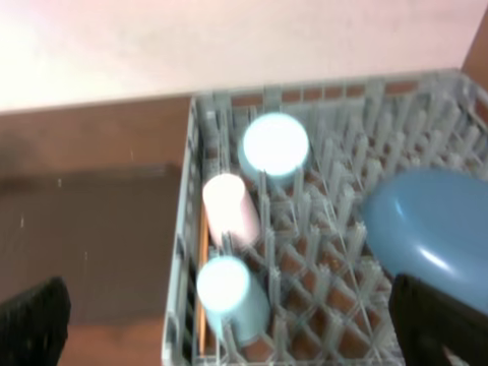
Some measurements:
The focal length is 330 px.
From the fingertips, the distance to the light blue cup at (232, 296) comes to 23.3 cm.
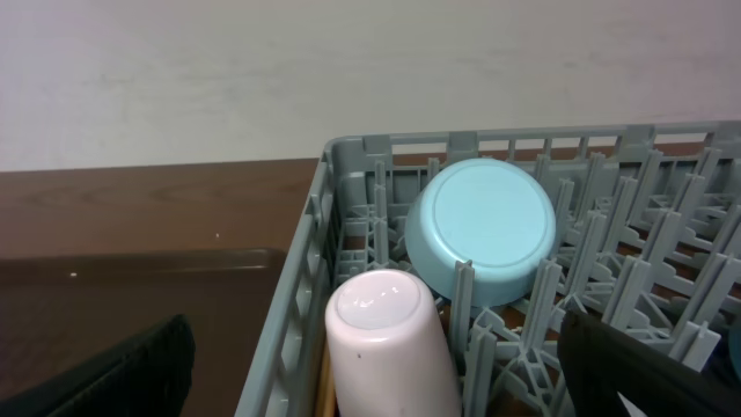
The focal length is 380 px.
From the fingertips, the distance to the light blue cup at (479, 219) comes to 19.1 cm.
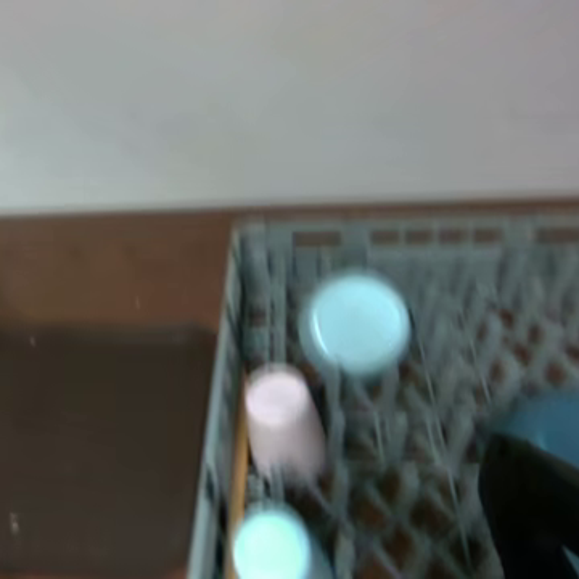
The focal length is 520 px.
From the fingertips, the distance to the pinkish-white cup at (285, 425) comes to 36.0 cm.
